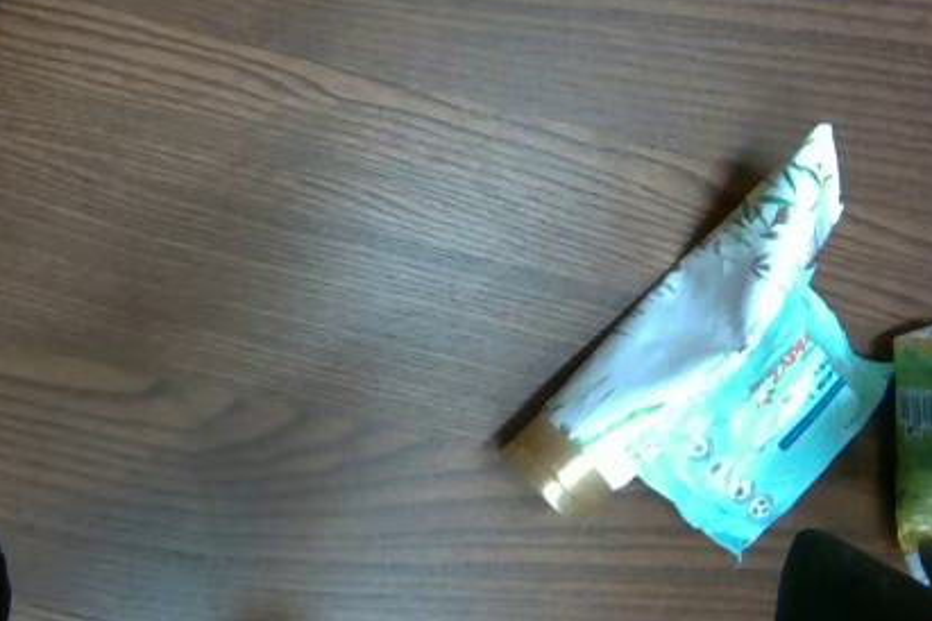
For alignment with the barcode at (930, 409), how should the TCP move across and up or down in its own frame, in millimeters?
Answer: It's 269mm to the right and 128mm down.
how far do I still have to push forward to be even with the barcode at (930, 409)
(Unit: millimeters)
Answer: Close to 229mm.
